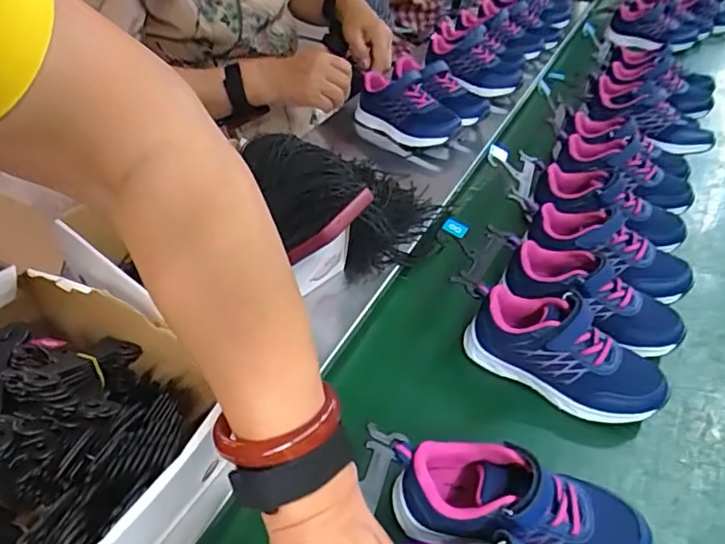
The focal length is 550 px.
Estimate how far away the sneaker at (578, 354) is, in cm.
49.7
